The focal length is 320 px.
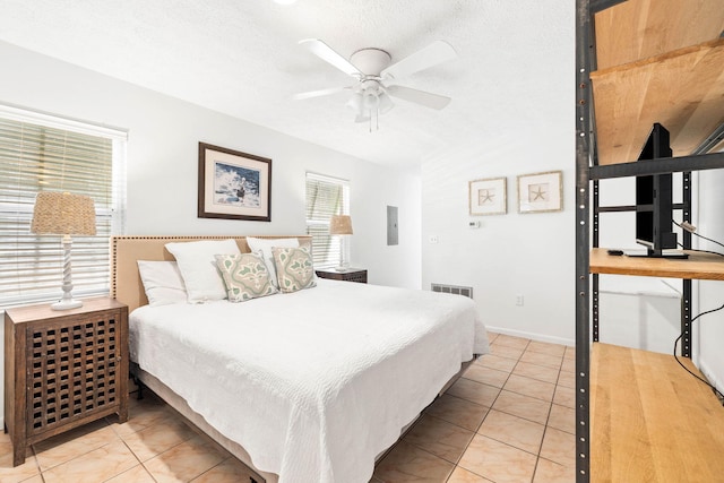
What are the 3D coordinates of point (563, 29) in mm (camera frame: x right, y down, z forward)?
(1185, -1242, 1861)

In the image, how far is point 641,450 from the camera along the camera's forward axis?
2.94 feet

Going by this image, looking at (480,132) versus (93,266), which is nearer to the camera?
(93,266)

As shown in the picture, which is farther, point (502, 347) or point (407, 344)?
point (502, 347)

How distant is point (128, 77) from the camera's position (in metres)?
2.43

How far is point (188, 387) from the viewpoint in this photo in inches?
63.7

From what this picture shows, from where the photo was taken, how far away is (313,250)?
14.1ft

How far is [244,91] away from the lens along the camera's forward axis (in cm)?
264

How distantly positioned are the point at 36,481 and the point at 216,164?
8.09 ft

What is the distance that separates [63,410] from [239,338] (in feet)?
4.19

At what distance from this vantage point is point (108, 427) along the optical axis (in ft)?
6.68

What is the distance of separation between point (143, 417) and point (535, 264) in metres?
3.90

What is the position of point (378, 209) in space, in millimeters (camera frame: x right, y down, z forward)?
(274, -528, 5289)

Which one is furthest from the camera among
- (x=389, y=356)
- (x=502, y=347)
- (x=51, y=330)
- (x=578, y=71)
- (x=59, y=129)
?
(x=502, y=347)

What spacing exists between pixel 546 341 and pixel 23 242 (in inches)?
185

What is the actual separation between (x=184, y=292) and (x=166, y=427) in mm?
924

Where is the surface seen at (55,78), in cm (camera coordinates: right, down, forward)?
(-212, -113, 219)

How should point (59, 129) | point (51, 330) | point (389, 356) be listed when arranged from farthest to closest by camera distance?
point (59, 129), point (51, 330), point (389, 356)

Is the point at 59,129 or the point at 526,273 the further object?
the point at 526,273

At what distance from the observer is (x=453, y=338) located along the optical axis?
205cm

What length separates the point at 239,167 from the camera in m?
3.28

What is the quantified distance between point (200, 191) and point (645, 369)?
335 cm

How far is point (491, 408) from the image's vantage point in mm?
2217
